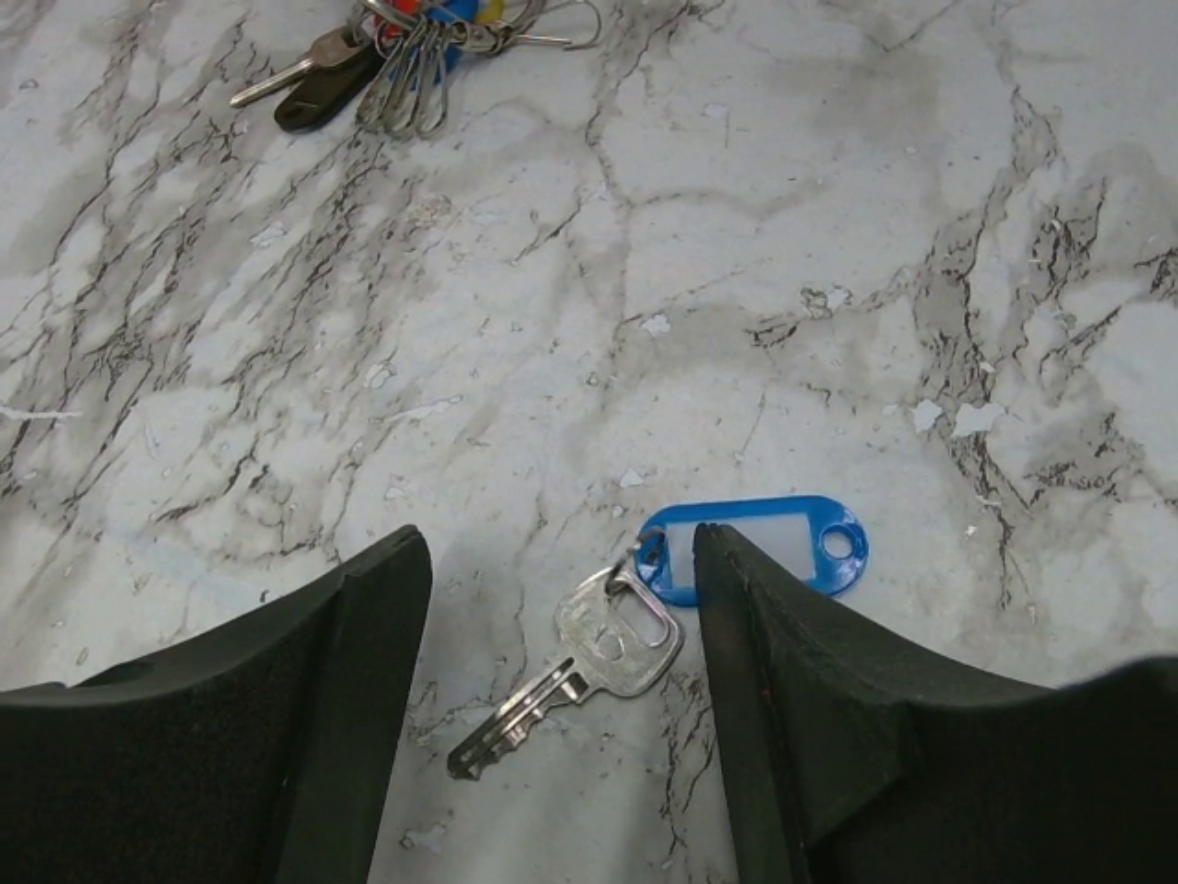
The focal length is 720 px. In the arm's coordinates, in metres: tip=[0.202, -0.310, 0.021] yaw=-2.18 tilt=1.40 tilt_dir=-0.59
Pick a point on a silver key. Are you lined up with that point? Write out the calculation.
Silver key: pixel (593, 665)
Where the gripper would land if lowered vertically: (568, 560)
Gap right in the image ≈ 0.005 m
Gap up in the image ≈ -0.022 m
Image right, in the arm's axes = (cos(yaw), sin(yaw)) = (cos(-2.18), sin(-2.18)) = (-0.572, -0.820)
Image up, in the arm's axes = (-sin(yaw), cos(yaw)) = (0.820, -0.572)
Move = gap right · image right + gap up · image up = 0.005 · (-0.572, -0.820) + (-0.022) · (0.820, -0.572) = (-0.021, 0.008) m
Target = tip + move = (0.202, -0.310) + (-0.021, 0.008) = (0.181, -0.302) m
Distance to move = √((-0.021)² + 0.008²) = 0.022 m
Lined up (within 0.02 m)? 0.022 ≥ 0.02, so no
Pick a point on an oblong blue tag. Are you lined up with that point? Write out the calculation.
Oblong blue tag: pixel (792, 535)
Where the gripper would land if lowered vertically: (568, 560)
Gap right in the image ≈ 0.048 m
Gap up in the image ≈ 0.003 m
Image right, in the arm's axes = (cos(yaw), sin(yaw)) = (cos(-2.18), sin(-2.18)) = (-0.572, -0.820)
Image up, in the arm's axes = (-sin(yaw), cos(yaw)) = (0.820, -0.572)
Move = gap right · image right + gap up · image up = 0.048 · (-0.572, -0.820) + 0.003 · (0.820, -0.572) = (-0.025, -0.041) m
Target = tip + move = (0.202, -0.310) + (-0.025, -0.041) = (0.177, -0.351) m
Distance to move = √((-0.025)² + (-0.041)²) = 0.048 m
Lined up (within 0.02 m)? 0.048 ≥ 0.02, so no
